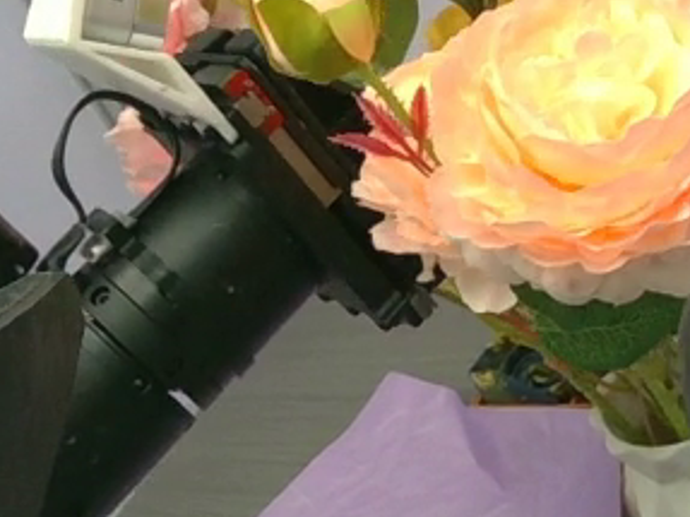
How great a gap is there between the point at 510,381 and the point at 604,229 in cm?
58.0

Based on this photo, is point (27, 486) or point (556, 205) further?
point (556, 205)

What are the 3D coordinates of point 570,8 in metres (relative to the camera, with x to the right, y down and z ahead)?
(0.047, -0.052, 0.210)

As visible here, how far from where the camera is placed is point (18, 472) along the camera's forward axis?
13.2 centimetres

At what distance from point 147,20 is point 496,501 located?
22.54 inches

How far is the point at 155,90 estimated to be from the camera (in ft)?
0.923

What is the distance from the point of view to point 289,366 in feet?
3.522

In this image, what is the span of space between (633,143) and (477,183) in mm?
40

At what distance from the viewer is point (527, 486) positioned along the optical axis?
0.740 meters

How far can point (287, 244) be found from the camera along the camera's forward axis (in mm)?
301

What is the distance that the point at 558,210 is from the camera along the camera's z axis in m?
0.214

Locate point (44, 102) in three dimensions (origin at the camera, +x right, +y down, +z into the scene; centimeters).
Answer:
(-31.3, -16.5, 109.5)

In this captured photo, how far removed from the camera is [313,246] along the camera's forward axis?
0.296m

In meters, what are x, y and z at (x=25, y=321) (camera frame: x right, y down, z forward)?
(-0.040, 0.008, 0.133)

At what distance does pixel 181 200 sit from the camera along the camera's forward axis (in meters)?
0.302

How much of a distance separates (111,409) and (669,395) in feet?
0.669

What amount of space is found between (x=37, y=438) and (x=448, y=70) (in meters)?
0.125

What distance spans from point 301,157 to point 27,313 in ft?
0.543

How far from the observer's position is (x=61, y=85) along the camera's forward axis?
3.649 feet
